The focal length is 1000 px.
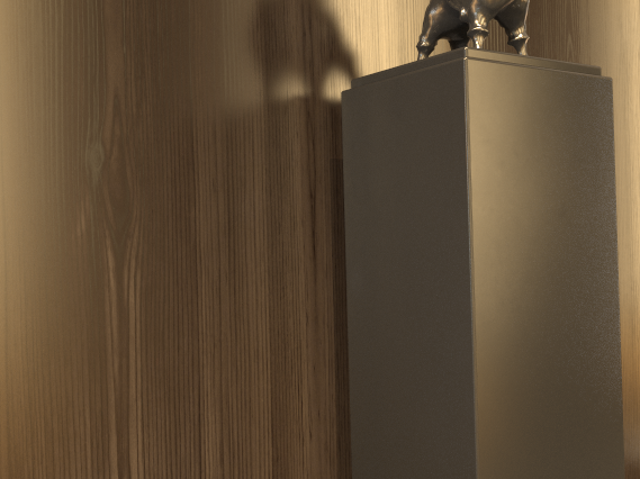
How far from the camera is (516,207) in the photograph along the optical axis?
1.09 m

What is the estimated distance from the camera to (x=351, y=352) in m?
1.24

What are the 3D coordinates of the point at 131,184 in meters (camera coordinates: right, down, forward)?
(-0.21, -0.06, 1.16)

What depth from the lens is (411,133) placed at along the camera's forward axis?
1.14 metres

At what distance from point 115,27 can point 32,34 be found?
0.31ft

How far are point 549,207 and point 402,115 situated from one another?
20 cm

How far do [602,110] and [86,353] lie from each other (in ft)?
2.17

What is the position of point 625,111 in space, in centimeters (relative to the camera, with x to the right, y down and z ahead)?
(51, -21, 164)

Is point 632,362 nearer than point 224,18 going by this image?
No

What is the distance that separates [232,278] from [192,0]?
34cm

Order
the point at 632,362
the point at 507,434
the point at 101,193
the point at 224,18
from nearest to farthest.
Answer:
1. the point at 507,434
2. the point at 101,193
3. the point at 224,18
4. the point at 632,362

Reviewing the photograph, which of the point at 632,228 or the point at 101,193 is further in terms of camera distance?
the point at 632,228

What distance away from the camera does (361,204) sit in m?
1.22

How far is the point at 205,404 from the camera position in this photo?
1.20 metres

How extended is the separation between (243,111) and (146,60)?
0.13 meters

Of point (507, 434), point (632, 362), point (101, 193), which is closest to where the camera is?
point (507, 434)

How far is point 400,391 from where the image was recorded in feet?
3.80

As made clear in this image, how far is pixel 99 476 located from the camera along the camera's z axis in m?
1.13

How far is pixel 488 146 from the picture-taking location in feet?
3.52

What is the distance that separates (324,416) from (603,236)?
16.7 inches

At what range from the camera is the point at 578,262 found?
114 centimetres

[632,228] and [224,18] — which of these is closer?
[224,18]

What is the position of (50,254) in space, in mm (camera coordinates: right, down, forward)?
(-290, 17, 1109)
